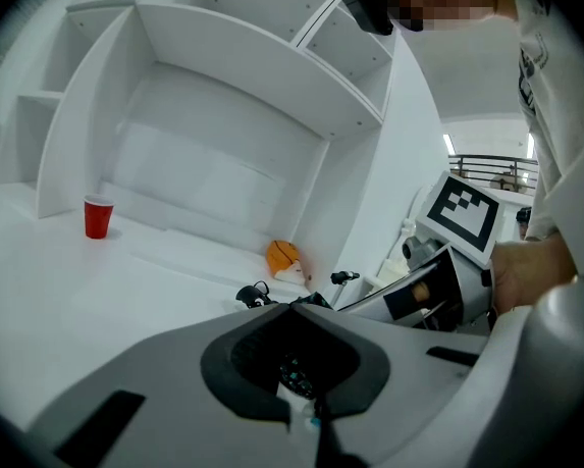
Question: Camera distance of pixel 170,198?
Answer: 40.6 cm

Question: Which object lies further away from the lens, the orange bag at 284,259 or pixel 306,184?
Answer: pixel 306,184

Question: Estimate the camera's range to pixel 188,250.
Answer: 35.9 cm

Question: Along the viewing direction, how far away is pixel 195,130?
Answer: 38.0 cm

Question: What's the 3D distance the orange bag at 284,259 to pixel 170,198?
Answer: 41.1 cm

